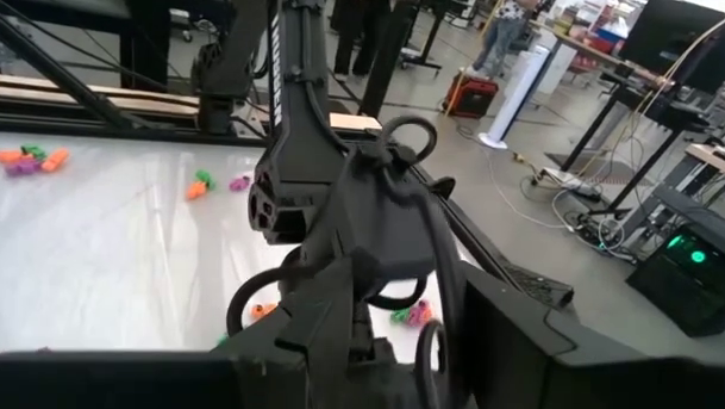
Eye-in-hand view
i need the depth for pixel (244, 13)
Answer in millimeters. I'd estimate 477 millimeters.
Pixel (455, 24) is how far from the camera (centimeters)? Depth: 497 centimeters.
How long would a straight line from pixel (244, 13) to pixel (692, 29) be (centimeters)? Approximately 332 centimeters.
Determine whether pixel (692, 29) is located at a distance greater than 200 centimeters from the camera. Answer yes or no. yes
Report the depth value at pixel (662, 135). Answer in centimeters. Roughly 329 centimeters.
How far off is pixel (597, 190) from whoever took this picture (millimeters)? Its depth is about 3328 millimeters.
